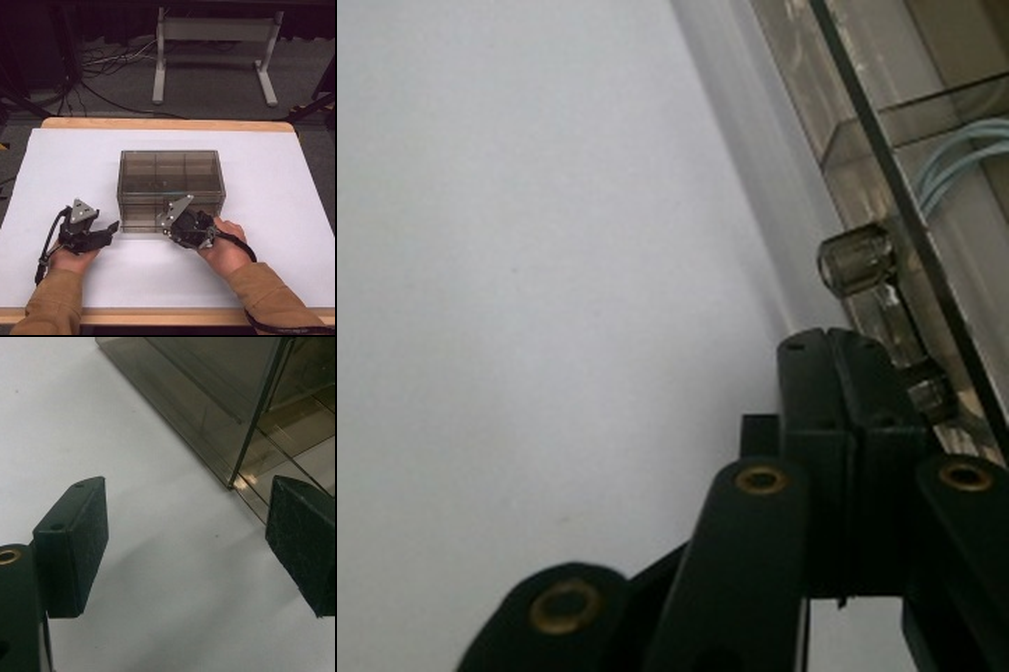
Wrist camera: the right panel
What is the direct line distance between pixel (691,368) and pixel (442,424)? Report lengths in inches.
about 1.8 in
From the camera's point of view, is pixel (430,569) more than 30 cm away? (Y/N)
N
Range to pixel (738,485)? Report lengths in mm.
about 63 mm
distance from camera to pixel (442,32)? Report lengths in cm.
about 13.2 cm
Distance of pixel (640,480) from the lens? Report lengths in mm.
about 115 mm
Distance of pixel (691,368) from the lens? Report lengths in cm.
about 11.8 cm
